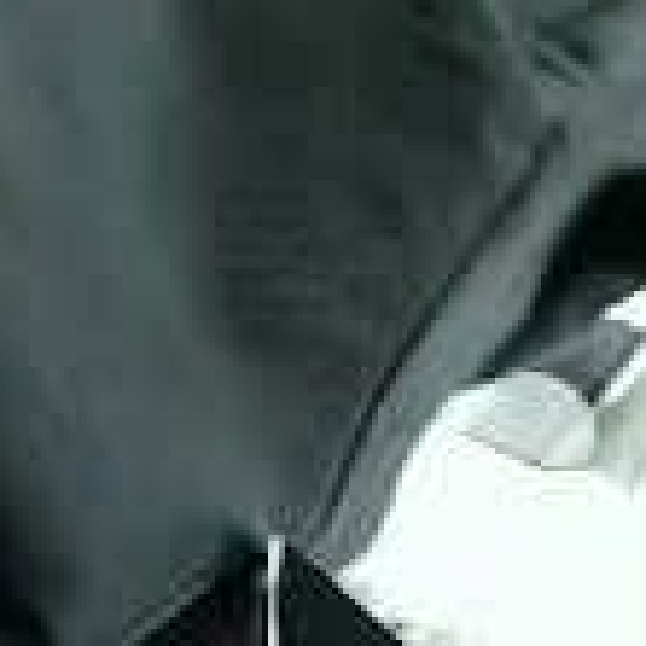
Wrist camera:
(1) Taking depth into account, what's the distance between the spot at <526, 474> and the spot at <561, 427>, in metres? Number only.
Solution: 0.027
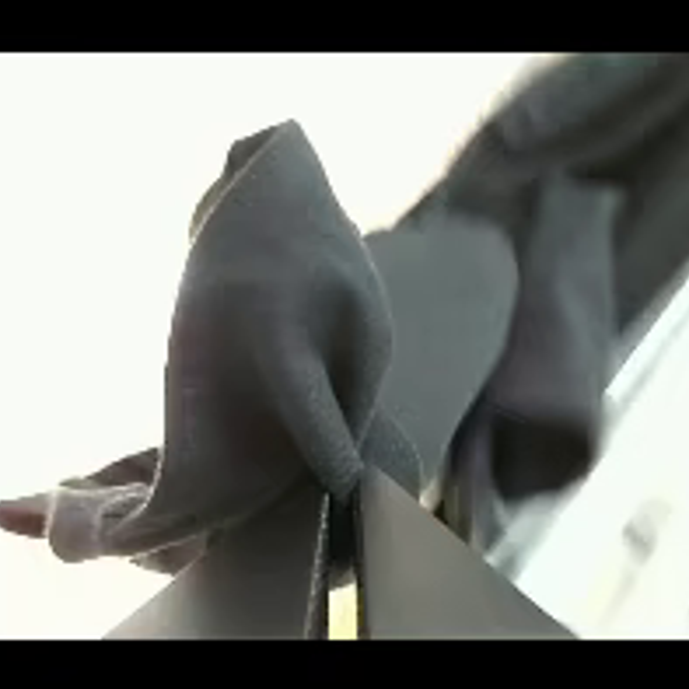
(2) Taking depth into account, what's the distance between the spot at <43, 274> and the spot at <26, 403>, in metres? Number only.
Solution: 0.086
